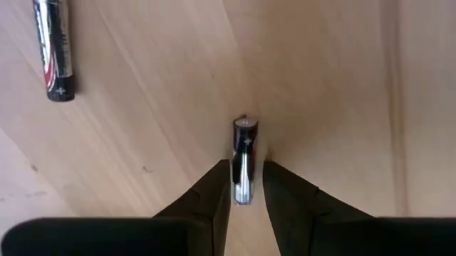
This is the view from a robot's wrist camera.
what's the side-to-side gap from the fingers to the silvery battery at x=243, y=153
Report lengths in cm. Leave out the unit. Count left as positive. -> +0.4
